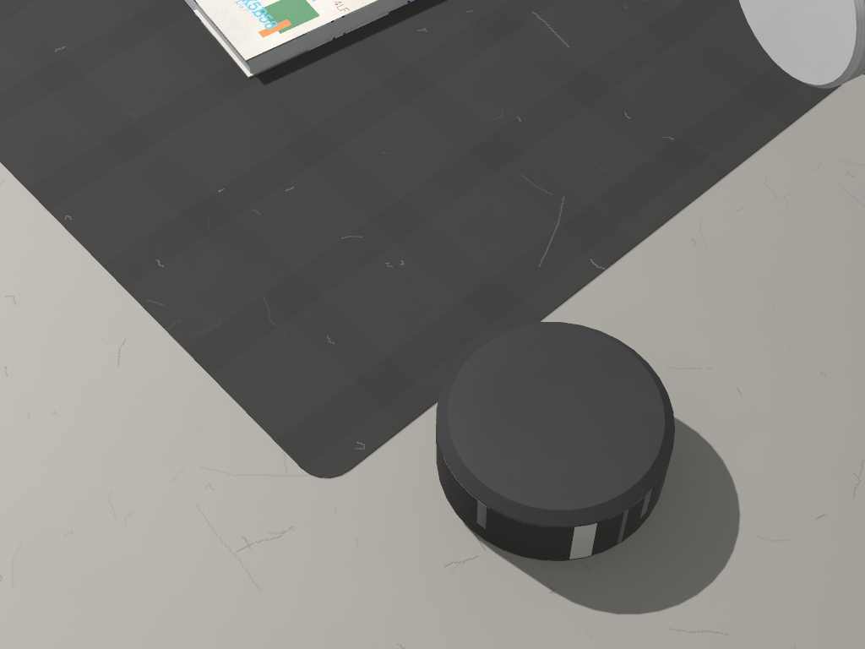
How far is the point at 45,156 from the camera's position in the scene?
607 mm

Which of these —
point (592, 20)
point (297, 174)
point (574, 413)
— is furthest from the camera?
point (592, 20)

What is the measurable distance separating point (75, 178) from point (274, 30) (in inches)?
4.53

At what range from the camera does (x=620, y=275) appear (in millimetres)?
566

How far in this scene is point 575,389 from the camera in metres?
0.493

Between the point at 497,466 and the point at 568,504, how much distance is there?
28 millimetres

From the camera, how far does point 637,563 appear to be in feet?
1.614

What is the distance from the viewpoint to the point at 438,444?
487 mm

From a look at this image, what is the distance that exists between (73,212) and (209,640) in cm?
20.7

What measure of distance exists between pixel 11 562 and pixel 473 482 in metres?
0.170

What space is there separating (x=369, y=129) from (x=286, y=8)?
0.079m

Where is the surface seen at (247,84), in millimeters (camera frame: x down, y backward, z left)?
(-110, -631, 85)

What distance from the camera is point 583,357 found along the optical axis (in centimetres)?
50.1

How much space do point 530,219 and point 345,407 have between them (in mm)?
120

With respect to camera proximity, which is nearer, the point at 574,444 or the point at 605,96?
the point at 574,444

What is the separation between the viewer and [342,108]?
62.2cm

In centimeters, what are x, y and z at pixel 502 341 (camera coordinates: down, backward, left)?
(0.6, -50.5, -2.6)

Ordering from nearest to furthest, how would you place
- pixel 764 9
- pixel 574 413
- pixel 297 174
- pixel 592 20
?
pixel 764 9
pixel 574 413
pixel 297 174
pixel 592 20

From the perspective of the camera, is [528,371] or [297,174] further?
[297,174]

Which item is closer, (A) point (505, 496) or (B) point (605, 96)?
(A) point (505, 496)

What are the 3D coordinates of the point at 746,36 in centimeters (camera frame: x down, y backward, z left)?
(-13.5, -64.6, -14.7)

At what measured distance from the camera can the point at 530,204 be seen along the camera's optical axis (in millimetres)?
588

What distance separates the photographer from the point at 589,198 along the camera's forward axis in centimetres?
59.0
